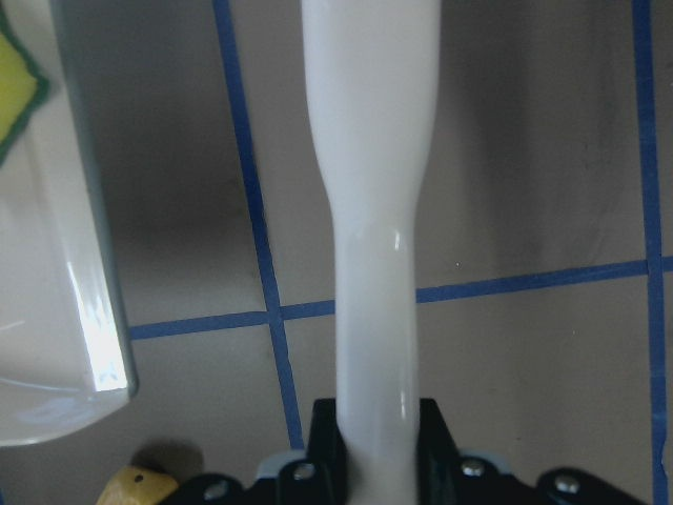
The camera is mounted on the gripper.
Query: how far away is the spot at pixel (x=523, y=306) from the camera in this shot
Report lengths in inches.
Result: 12.4 in
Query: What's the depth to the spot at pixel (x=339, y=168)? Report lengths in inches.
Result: 5.3 in
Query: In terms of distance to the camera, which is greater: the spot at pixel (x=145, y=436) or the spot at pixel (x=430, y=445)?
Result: The spot at pixel (x=145, y=436)
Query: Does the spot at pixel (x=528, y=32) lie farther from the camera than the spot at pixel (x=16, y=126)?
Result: Yep
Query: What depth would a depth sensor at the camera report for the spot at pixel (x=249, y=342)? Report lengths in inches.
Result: 13.1 in
